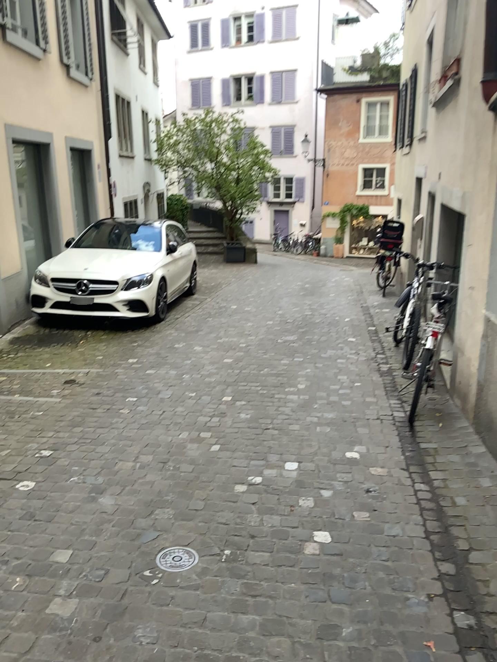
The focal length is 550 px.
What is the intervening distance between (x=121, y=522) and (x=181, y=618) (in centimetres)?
76

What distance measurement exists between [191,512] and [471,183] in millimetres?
2912

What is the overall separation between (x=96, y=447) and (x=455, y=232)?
308 cm

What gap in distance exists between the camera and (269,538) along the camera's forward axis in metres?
2.64

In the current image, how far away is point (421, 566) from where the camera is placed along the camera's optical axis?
2.42 meters

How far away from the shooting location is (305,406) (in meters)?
4.43

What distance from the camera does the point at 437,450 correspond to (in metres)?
3.54

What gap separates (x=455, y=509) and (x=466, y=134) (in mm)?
2592

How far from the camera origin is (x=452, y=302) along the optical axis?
4344mm

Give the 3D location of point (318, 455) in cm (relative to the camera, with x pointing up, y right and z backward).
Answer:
(-85, 46, -354)

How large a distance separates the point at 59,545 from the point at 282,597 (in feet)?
3.50

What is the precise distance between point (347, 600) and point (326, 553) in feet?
1.02

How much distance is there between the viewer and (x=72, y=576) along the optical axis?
233 cm

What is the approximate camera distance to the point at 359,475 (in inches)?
128

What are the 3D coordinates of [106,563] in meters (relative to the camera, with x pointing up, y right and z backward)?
(-1.06, -0.62, -2.42)

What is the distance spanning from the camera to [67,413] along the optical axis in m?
4.24

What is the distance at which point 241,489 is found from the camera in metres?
3.11

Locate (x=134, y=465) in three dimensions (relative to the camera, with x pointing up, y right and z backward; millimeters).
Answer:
(-870, -692, -3373)
